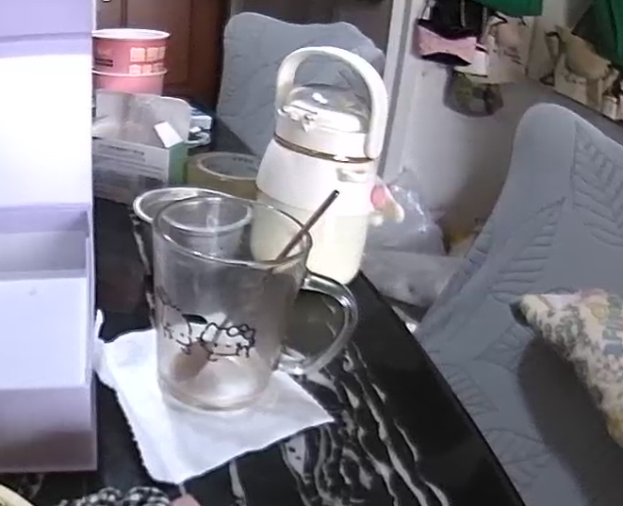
farther of the point at column 297, row 227 and the point at column 152, row 143:
point at column 152, row 143
line length the point at column 313, row 203 to the point at column 36, row 251 (millimeters):
223
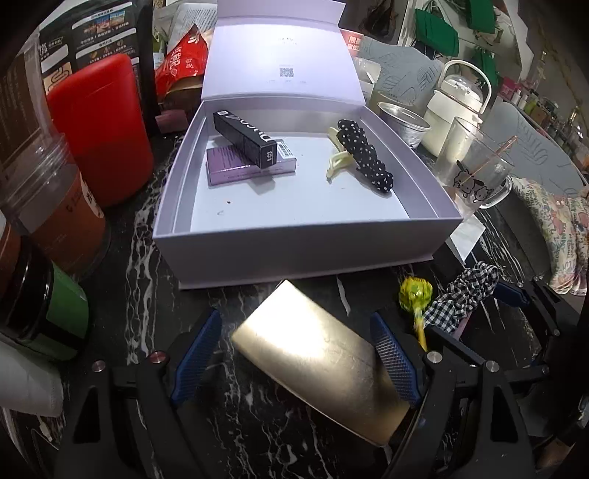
farther of the point at column 263, row 402 and the point at column 456, row 131:
point at column 456, row 131
line length the point at column 321, row 209 to the point at column 263, row 402 (millimeters):
165
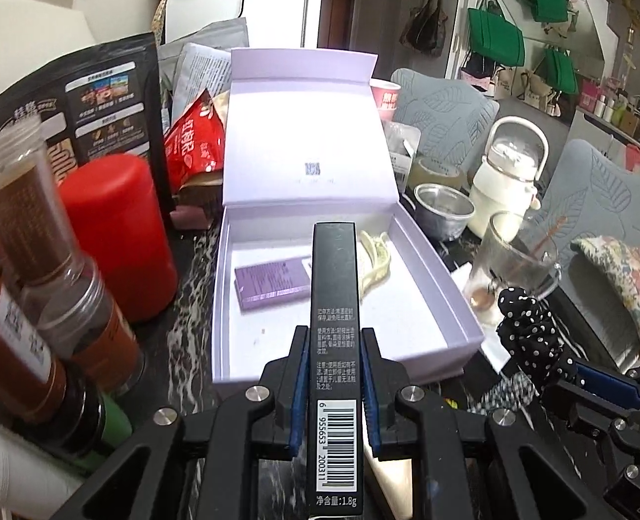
farther of the point at column 192, row 136 and the point at column 350, row 85:
point at column 350, row 85
line length the point at column 449, row 95 to the point at column 181, row 368 (millimeters):
853
